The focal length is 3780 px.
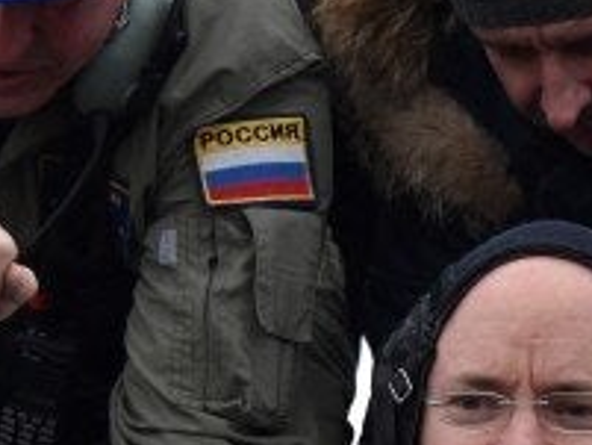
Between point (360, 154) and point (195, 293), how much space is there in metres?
0.35

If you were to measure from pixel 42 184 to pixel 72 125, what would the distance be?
114 millimetres

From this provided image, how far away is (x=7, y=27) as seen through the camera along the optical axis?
4529 mm

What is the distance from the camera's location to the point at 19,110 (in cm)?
467

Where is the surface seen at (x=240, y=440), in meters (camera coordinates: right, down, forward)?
(-0.07, 0.28, 4.79)

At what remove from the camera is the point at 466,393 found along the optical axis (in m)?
4.35

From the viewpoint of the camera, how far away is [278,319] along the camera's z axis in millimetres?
4773

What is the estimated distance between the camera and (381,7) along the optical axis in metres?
4.90

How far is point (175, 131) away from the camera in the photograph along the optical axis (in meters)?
4.75

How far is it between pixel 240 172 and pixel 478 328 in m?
0.51

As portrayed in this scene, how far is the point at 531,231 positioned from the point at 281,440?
537mm

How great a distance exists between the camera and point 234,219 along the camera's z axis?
15.6ft

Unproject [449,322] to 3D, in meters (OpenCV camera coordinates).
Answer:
(0.18, 0.12, 4.41)

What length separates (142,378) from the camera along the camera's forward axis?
480 centimetres

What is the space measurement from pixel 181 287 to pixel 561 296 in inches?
23.5

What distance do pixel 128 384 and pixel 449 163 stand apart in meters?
0.50

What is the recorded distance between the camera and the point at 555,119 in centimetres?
464

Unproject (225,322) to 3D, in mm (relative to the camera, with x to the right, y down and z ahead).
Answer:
(-88, 125, 4740)
